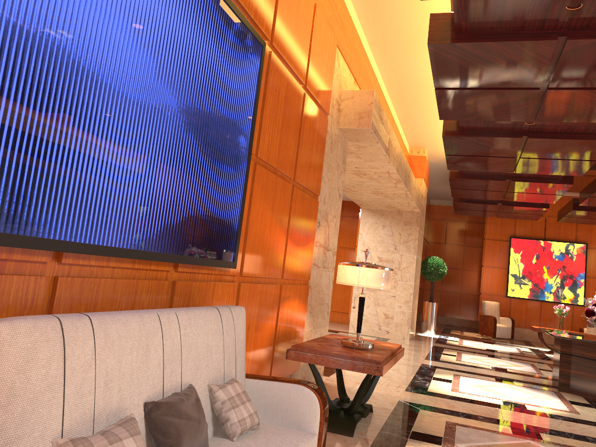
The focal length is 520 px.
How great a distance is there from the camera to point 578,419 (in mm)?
5279

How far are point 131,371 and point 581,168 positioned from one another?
816 centimetres

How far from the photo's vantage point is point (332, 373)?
20.2 feet

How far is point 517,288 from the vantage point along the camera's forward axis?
48.0 feet

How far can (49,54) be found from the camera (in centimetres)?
168

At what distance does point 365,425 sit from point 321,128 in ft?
8.51

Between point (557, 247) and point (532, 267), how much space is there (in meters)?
0.87

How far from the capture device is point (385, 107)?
8146 mm

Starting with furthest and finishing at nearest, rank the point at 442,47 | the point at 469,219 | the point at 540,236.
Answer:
the point at 469,219
the point at 540,236
the point at 442,47

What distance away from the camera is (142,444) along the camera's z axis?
1646 millimetres

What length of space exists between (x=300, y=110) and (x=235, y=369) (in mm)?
2288

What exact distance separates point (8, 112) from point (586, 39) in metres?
4.27

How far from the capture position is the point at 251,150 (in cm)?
322

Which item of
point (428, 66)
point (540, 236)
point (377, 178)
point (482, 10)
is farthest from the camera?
point (540, 236)

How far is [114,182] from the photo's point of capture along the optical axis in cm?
203

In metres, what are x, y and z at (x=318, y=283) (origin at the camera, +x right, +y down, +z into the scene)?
(0.21, 0.83, 5.27)

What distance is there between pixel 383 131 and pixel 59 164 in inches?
190

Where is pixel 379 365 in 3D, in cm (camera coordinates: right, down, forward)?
(58, 114, 363)

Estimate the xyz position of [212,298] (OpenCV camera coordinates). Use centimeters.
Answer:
(-49, 55, 299)

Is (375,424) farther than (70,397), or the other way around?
(375,424)

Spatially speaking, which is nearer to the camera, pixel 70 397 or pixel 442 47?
pixel 70 397

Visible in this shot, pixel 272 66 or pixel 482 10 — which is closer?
pixel 272 66

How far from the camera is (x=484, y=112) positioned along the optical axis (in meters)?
6.12
